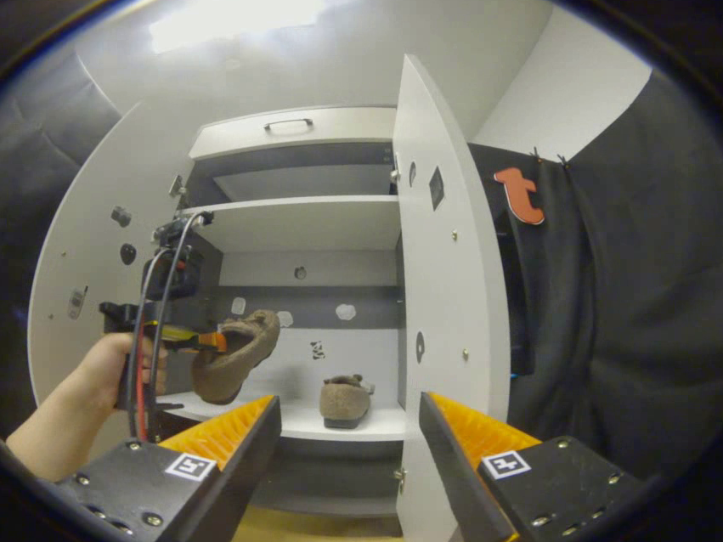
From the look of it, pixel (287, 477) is 40.2 centimetres from the camera.
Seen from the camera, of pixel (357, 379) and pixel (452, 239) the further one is pixel (357, 379).
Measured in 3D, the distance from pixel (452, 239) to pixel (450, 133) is 10.4 centimetres.
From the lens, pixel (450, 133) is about 19.6 centimetres away.
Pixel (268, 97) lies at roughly 149.6 centimetres from the camera.
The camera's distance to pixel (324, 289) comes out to 70.8 centimetres.
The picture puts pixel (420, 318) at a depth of 31.7 centimetres.
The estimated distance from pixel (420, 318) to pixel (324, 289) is 42.7 centimetres.
